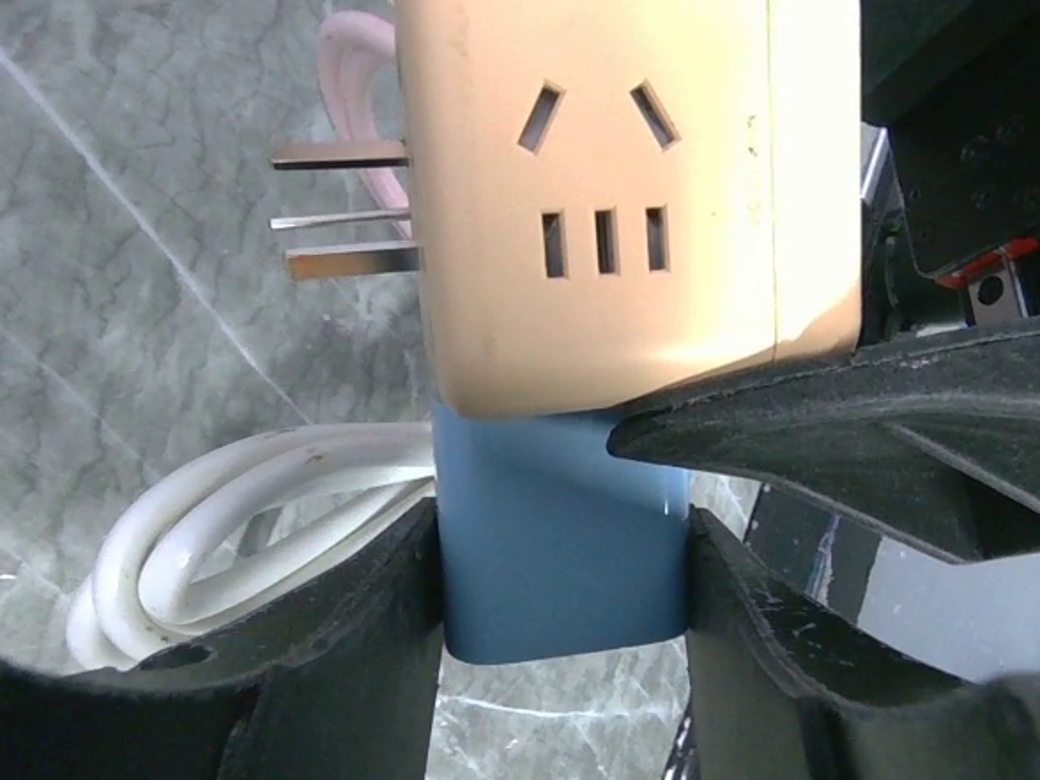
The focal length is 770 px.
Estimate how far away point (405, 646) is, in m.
0.109
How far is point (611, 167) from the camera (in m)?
0.091
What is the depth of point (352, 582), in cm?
10.1
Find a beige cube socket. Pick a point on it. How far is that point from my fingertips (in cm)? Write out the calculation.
Where the fingertips would meet: at (571, 519), depth ≈ 14.9 cm
Beige cube socket: at (634, 128), depth ≈ 9.1 cm
Forward = object depth - fingertip depth = 9.1 - 14.9 = -5.8 cm
Right of the fingertips ≈ 1.0 cm
Down from the fingertips ≈ -5.3 cm
Total distance = sqrt(forward^2 + right^2 + down^2) = sqrt((-5.8)^2 + 1.0^2 + (-5.3)^2) = 7.9 cm
